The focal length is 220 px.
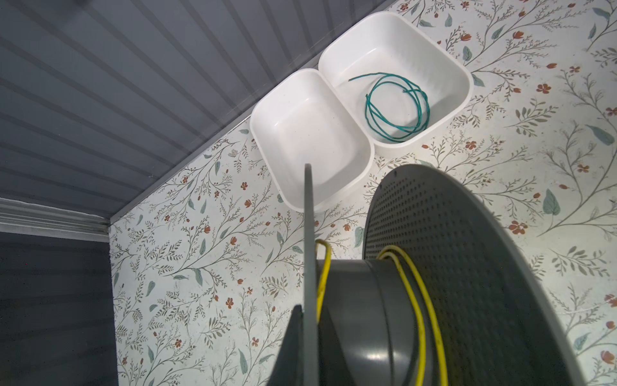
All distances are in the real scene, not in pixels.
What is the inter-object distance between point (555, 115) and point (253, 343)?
0.566 metres

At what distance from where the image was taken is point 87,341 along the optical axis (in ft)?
1.515

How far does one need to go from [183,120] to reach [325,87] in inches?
13.21

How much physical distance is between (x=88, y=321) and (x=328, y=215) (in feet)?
1.909

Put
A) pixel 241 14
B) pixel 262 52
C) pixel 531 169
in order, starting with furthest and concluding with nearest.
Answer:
pixel 262 52, pixel 241 14, pixel 531 169

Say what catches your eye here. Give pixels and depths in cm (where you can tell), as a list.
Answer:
- yellow cable [414,293]
- green cable [397,107]
- grey spool [468,267]: 8.4 cm

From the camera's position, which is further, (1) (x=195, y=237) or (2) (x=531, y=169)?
(1) (x=195, y=237)

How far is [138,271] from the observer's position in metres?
0.492

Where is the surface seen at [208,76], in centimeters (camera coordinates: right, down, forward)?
(-21.0, -22.8, 45.0)

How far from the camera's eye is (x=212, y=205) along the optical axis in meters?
0.477

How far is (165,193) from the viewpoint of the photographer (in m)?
0.537

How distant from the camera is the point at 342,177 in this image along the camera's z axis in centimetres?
38.6

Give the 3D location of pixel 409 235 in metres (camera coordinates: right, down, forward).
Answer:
(0.060, 0.023, 0.129)

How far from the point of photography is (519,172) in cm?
30.9

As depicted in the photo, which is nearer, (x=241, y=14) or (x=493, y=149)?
(x=493, y=149)

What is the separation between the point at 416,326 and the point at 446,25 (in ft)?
1.688

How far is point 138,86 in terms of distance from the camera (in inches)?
15.99

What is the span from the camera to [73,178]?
0.480 metres
